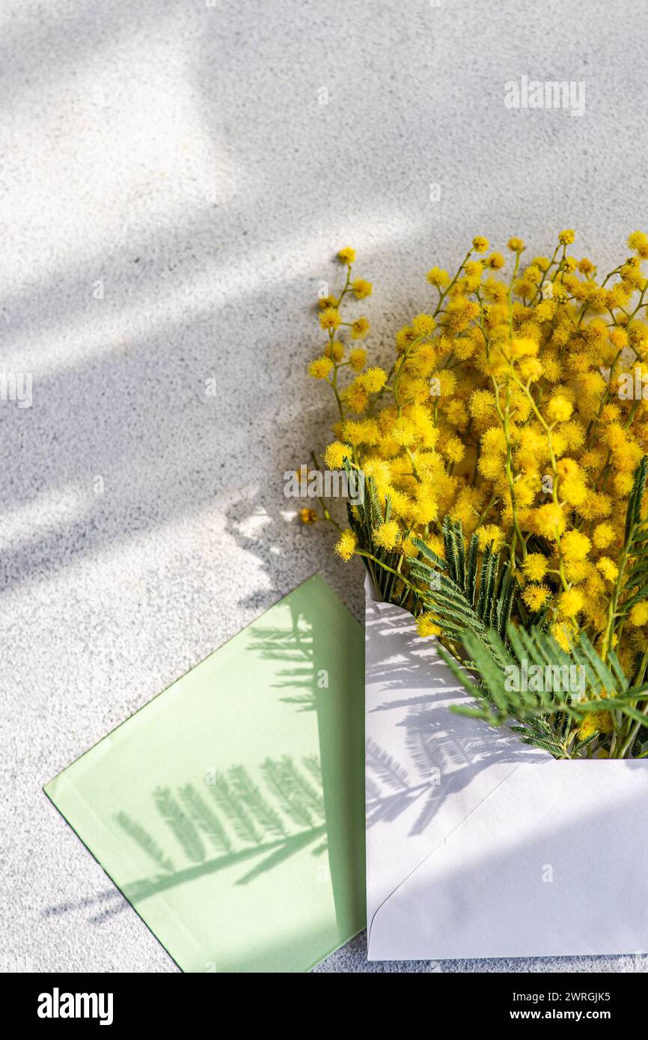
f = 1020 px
Prompt: From the image, estimate how long the green card at <242, 797> really is. A rough figure will do.
Response: 0.12 m.

Prompt: 0.04 m of clearance, enough for the green card at <242, 797>? Answer yes or no.
Response: No.

Prompt: In this picture, how far from the camera is the green card at <242, 797>? A rough figure will do.
Response: 0.31 m.

